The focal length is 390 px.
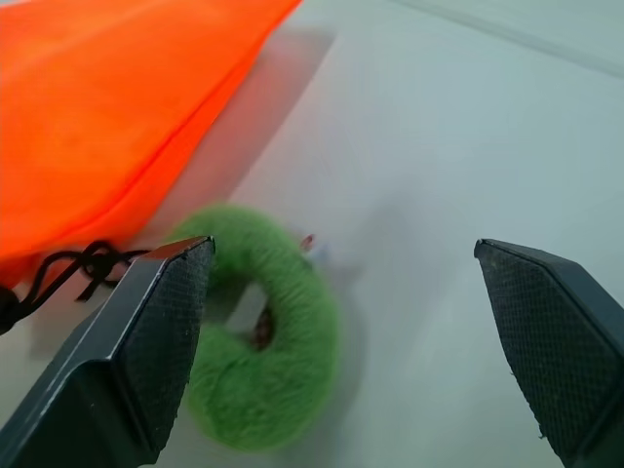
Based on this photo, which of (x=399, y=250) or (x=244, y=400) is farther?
(x=399, y=250)

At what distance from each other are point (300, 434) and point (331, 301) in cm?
3.8

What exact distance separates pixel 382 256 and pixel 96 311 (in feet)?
0.321

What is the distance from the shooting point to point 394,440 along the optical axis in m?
0.109

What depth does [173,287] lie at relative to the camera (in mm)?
74

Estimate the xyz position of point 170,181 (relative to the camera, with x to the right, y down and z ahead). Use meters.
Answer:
(-0.055, -0.021, 0.154)

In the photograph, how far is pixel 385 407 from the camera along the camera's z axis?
0.374 ft

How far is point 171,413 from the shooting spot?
7.1 centimetres

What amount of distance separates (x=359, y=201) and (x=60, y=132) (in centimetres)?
11.3

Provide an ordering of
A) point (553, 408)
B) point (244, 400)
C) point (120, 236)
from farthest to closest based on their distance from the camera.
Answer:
point (120, 236) → point (244, 400) → point (553, 408)

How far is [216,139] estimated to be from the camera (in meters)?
0.173

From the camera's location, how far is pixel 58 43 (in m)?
0.169

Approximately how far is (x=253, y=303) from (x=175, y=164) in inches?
2.54

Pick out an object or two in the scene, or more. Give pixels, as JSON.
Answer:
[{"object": "fuzzy green ring", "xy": [268, 337]}, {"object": "black cord", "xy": [68, 267]}]

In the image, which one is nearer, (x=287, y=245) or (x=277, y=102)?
(x=287, y=245)

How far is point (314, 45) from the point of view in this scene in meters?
0.206

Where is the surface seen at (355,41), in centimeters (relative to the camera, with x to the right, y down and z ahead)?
(2.6, -10.4, 20.7)

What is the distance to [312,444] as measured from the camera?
11.1cm
